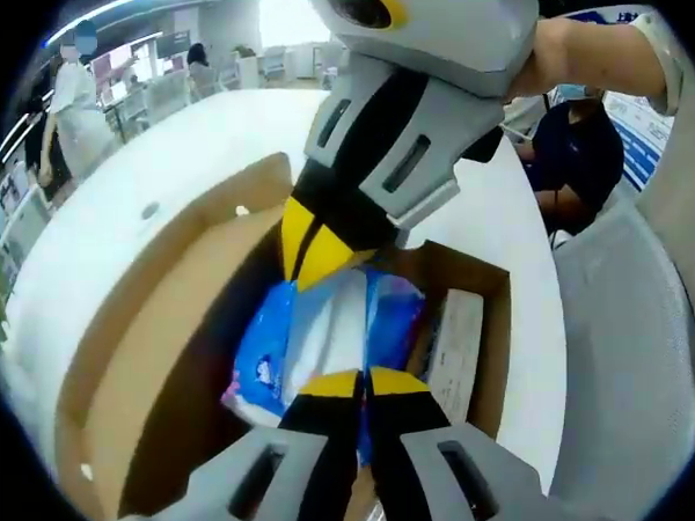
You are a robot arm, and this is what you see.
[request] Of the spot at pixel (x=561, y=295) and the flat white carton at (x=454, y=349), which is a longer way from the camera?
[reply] The spot at pixel (x=561, y=295)
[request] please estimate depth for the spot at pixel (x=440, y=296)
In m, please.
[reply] About 0.166 meters
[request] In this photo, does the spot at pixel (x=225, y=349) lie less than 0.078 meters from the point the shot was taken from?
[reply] No
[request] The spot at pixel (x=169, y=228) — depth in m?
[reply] About 0.206 meters
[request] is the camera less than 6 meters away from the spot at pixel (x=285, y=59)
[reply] Yes
